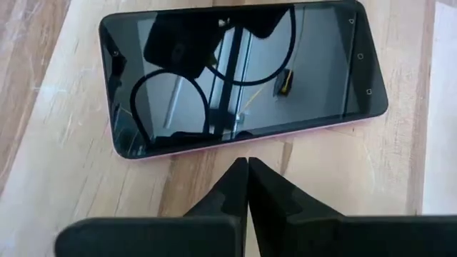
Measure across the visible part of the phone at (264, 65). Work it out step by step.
Actual size: about 15.1 cm
Edge pixels: (106, 89), (374, 49)
Size in the image = sqrt((374 - 106)^2 + (89 - 49)^2) = 271 px
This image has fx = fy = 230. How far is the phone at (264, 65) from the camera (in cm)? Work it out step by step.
Depth = focal length * actual size / size in the image = 230 * 15.1 / 271 = 12.8 cm
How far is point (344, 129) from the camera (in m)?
0.14
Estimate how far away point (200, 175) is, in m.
0.12
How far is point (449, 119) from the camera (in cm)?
14.9
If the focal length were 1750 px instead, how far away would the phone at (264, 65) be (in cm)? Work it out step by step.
Depth = focal length * actual size / size in the image = 1750 * 15.1 / 271 = 97.5 cm
